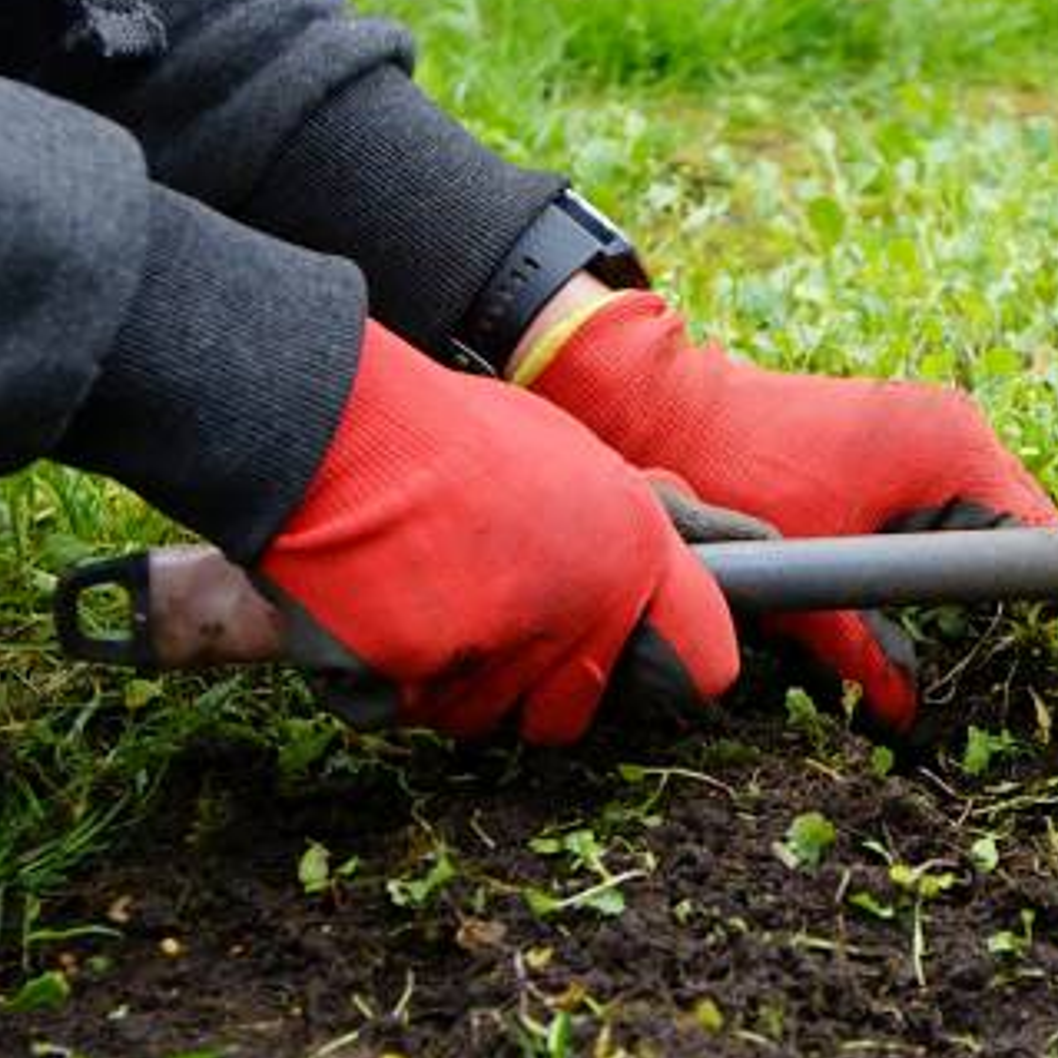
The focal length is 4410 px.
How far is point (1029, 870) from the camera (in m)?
1.254
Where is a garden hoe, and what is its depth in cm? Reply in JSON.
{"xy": [844, 578], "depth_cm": 123.3}
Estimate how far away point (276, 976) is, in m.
1.218
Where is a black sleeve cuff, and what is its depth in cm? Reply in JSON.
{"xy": [220, 379], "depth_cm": 119.6}
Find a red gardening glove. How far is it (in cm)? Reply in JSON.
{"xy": [791, 456], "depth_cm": 132.8}
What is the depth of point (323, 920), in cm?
123.0
